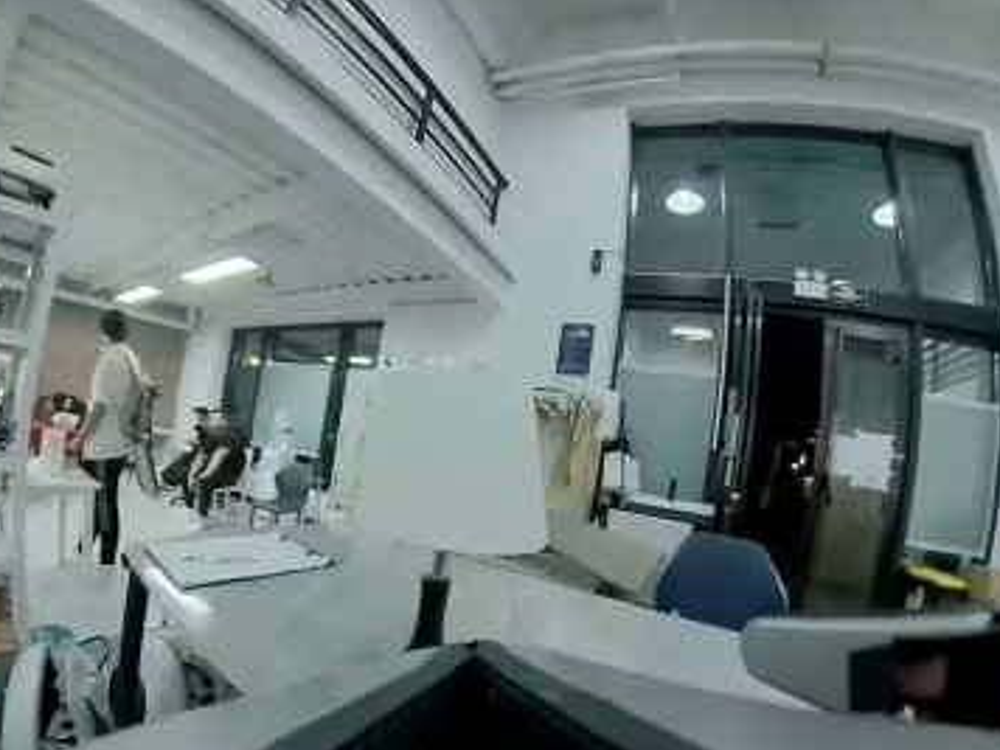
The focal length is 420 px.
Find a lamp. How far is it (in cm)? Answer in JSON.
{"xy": [450, 464], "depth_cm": 39.4}
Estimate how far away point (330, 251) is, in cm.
379.2
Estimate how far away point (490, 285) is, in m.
3.635
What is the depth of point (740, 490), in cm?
289.1
